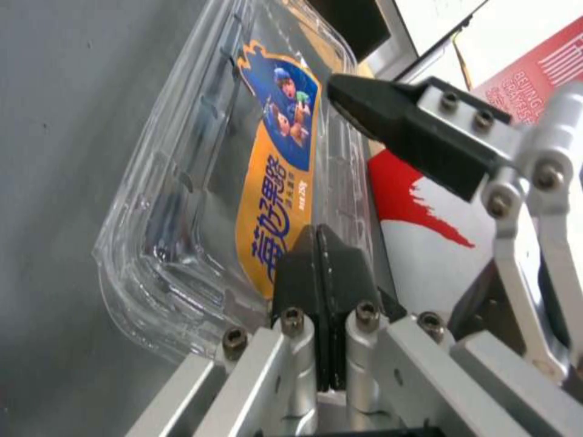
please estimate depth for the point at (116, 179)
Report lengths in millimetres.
The point at (116, 179) sits 115 millimetres from the camera.
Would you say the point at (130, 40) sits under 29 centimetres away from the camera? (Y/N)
Y
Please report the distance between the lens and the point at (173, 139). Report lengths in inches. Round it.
The depth of the point at (173, 139) is 6 inches.
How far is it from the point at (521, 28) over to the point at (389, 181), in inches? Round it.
Straight-line distance, the point at (521, 28) to the point at (389, 181): 123 inches.
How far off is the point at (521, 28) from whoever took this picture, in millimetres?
The z-distance from the camera to the point at (521, 28) is 2531 millimetres.
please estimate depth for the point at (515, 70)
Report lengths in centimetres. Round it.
The estimated depth of the point at (515, 70) from the camera is 29 centimetres.
